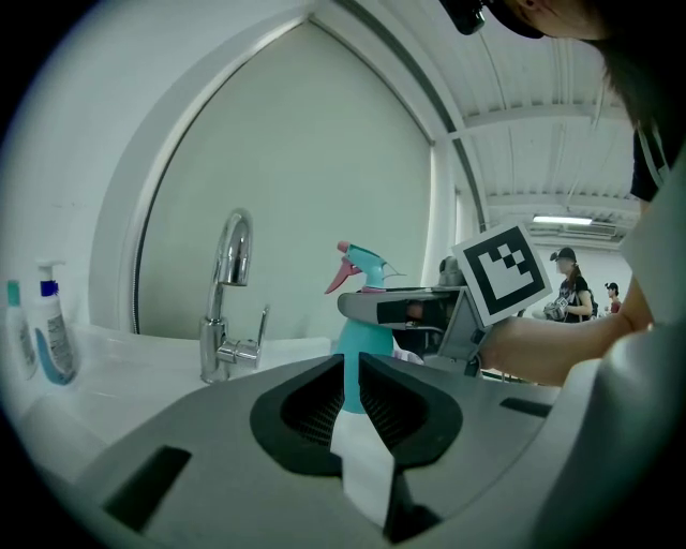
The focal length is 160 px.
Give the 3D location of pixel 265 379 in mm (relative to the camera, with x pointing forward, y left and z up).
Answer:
(68, 41, -53)

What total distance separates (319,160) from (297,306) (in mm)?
573

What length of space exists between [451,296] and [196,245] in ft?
1.812

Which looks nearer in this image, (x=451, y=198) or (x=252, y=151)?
(x=252, y=151)

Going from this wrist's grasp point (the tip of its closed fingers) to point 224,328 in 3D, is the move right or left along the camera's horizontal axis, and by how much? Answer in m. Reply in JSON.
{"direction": "left", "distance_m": 0.197}

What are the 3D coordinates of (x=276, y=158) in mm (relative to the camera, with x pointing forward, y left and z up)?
(453, 238, 394)

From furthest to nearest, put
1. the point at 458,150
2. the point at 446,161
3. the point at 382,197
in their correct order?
the point at 458,150, the point at 446,161, the point at 382,197

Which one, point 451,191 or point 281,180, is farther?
point 451,191

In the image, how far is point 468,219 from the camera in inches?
74.17

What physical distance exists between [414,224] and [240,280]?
1.190 meters

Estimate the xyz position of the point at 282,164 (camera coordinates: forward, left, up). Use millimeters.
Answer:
(471, 219, 377)

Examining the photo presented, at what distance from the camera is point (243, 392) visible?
2.12 inches

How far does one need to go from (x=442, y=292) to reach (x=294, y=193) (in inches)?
21.94

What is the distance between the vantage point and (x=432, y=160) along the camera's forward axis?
1311mm

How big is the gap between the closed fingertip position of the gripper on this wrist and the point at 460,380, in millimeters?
68

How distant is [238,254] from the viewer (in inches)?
4.49

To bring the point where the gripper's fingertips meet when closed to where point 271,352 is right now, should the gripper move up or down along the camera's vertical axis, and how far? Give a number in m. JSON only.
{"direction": "down", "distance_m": 0.111}

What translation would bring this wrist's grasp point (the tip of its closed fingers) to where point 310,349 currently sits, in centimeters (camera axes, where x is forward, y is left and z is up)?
(25.9, 9.6, -12.8)

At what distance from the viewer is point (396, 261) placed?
3.173 ft

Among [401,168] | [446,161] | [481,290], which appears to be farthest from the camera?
[446,161]

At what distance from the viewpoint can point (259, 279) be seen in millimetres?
476

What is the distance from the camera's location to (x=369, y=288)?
0.613 ft

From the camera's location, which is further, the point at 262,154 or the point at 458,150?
the point at 458,150

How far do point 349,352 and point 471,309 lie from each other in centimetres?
12.6

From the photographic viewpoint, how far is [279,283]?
1.702ft

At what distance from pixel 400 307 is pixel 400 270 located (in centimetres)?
92.9

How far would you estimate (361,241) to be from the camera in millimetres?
755
